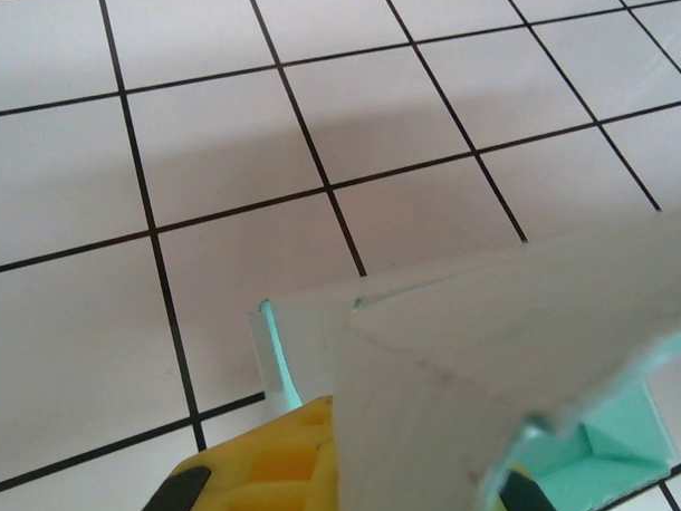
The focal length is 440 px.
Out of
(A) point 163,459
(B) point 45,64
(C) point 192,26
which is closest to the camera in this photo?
(A) point 163,459

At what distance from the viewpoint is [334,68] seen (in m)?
0.299

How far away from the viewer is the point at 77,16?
11.50 inches

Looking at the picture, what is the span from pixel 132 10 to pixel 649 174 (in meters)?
0.367

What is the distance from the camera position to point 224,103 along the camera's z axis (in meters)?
0.276

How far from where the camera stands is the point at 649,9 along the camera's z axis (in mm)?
369

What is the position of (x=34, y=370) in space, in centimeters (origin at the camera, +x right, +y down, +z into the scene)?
(-14.0, 5.3, 20.0)

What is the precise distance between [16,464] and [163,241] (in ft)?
0.381

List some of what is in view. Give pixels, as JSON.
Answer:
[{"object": "paper box", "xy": [487, 346]}]

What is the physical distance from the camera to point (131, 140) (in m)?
0.257

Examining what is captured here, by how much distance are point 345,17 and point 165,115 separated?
15.1 centimetres

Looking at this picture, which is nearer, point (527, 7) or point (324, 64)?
point (324, 64)

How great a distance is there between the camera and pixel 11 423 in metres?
0.190

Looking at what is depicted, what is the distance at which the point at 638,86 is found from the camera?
328 mm

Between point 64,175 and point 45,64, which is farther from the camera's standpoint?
point 45,64

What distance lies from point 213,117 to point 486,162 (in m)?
0.172

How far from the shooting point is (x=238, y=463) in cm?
6.5

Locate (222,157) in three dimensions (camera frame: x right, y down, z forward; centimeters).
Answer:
(-6.9, -5.7, 25.9)
